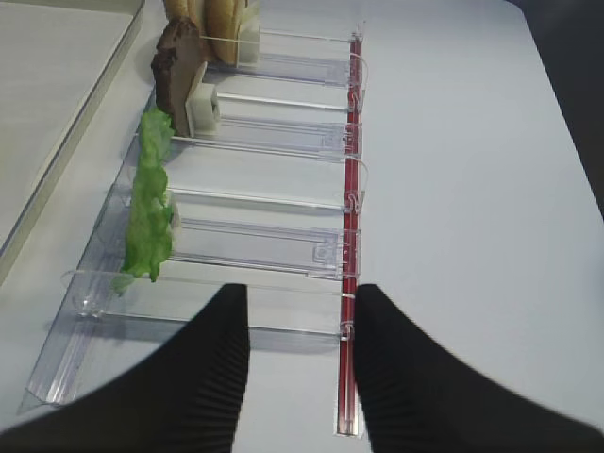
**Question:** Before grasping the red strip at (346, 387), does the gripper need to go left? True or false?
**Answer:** false

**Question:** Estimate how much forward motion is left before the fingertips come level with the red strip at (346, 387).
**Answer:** For the fingertips to be even with the red strip at (346, 387), the arm must advance 11.7 cm.

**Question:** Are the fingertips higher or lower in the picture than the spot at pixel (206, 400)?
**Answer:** In the picture, the fingertips appear higher than the spot at pixel (206, 400).

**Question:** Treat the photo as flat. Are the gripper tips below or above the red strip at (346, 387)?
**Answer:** The gripper tips appear above the red strip at (346, 387) in the photo.

